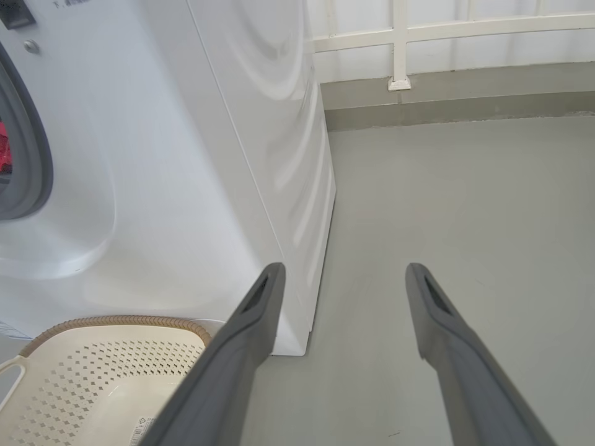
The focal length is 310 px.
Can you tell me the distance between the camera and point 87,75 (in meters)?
0.20

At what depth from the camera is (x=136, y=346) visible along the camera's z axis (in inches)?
18.21

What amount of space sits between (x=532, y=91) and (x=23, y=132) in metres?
1.06

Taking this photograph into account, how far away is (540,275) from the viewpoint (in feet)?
1.50

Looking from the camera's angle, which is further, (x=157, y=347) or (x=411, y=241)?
(x=411, y=241)

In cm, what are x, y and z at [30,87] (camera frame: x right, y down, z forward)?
(-19.4, -9.9, 23.6)

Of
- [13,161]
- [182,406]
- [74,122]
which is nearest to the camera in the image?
[182,406]

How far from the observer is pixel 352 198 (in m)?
0.71

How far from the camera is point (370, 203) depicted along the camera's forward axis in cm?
68.2

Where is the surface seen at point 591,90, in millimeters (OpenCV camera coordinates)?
(798, -363, 711)

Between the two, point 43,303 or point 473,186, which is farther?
point 473,186

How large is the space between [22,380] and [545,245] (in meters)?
0.83

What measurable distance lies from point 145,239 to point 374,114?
2.580 ft

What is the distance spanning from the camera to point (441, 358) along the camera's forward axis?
6.8 centimetres

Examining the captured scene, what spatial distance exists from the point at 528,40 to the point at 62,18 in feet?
4.02

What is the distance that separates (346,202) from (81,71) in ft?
1.84

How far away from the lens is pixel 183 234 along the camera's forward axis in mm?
292

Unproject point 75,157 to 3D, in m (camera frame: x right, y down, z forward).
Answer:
(-0.185, -0.055, 0.274)

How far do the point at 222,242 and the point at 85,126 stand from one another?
0.449 feet

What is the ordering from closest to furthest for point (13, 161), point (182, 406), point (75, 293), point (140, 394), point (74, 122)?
point (182, 406) < point (74, 122) < point (13, 161) < point (75, 293) < point (140, 394)

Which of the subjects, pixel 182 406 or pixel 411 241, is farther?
pixel 411 241

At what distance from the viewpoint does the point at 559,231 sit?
50.5 cm

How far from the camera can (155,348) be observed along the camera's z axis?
1.508 feet
